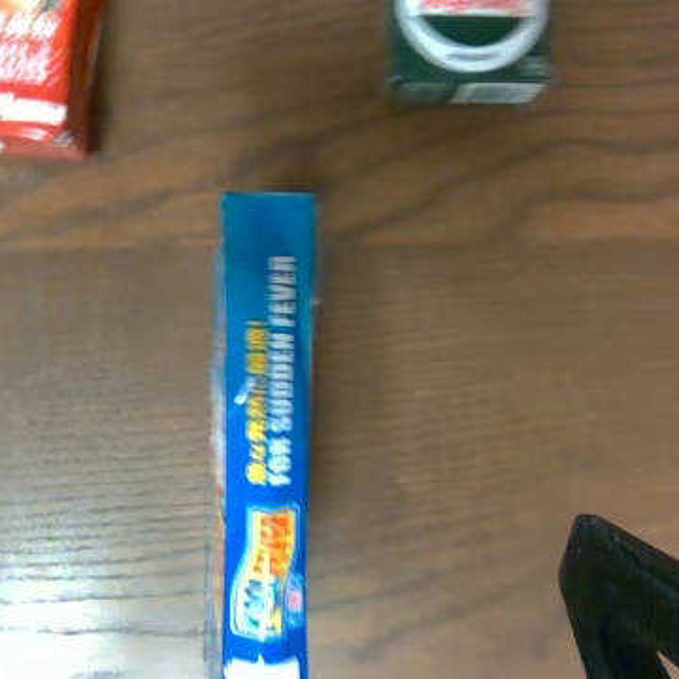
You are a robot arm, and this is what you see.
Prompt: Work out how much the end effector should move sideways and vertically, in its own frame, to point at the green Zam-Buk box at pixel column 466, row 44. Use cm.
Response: right 8.0 centimeters and up 7.7 centimeters

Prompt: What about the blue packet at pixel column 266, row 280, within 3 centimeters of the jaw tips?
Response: no

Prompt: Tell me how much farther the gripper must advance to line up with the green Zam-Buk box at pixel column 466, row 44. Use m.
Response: 0.193 meters

